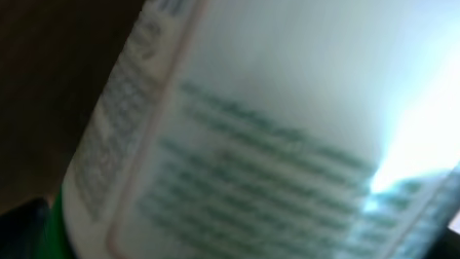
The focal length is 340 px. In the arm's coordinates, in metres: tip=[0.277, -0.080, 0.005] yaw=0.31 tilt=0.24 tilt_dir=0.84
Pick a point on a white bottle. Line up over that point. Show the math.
White bottle: at (291, 88)
Going straight down, the gripper lands at: (195, 179)
Gap right in the image ≈ 0.007 m
Gap up in the image ≈ 0.048 m
Image right, in the arm's axes = (cos(yaw), sin(yaw)) = (cos(0.31), sin(0.31)) = (0.952, 0.305)
Image up, in the arm's axes = (-sin(yaw), cos(yaw)) = (-0.305, 0.952)
Move = gap right · image right + gap up · image up = 0.007 · (0.952, 0.305) + 0.048 · (-0.305, 0.952) = (-0.008, 0.048) m
New position = tip + move = (0.277, -0.080) + (-0.008, 0.048) = (0.269, -0.032) m
Distance to move = √((-0.008)² + 0.048²) = 0.049 m
Already lined up (within 0.02 m)? 0.049 ≥ 0.02, so no
